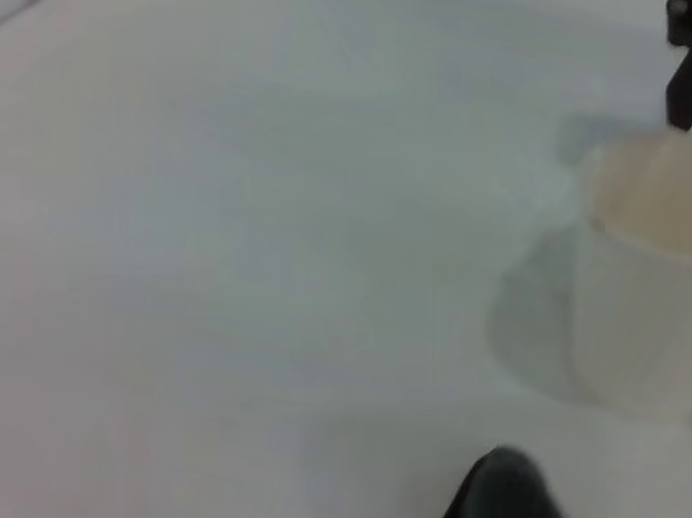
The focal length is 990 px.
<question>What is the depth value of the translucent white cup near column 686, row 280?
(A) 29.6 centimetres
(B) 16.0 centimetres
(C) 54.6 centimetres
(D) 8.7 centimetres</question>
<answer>A</answer>
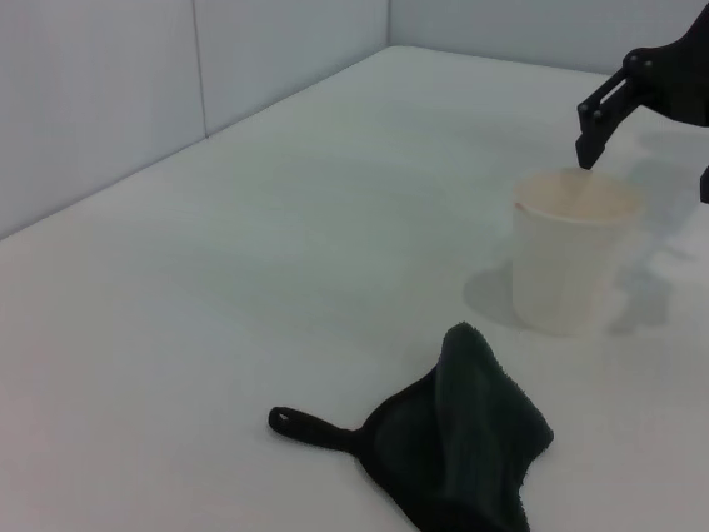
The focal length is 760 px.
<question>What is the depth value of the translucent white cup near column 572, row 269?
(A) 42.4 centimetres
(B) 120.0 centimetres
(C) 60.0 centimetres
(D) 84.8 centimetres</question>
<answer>A</answer>
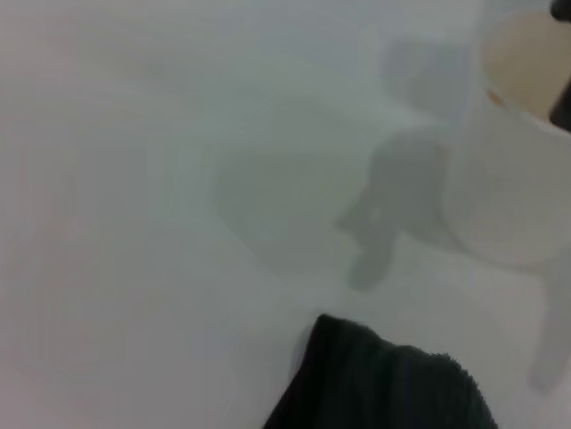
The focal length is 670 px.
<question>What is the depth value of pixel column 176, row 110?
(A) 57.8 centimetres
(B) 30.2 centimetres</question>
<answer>B</answer>
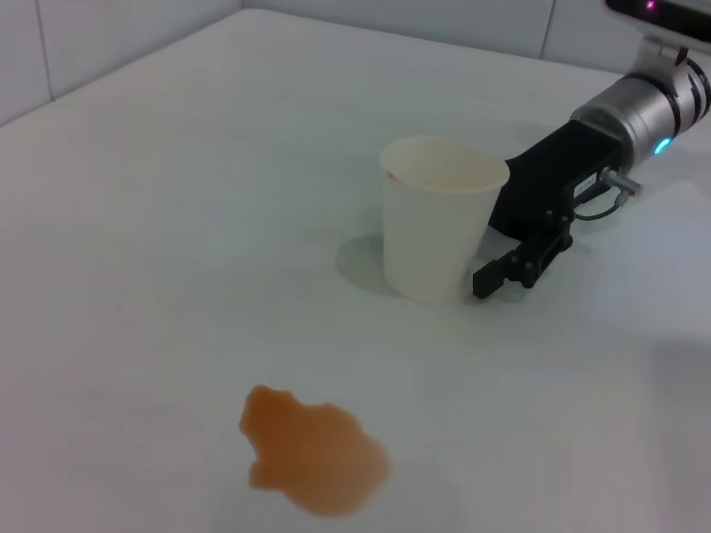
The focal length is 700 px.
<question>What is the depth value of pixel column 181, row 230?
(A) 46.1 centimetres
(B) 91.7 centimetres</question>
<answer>A</answer>
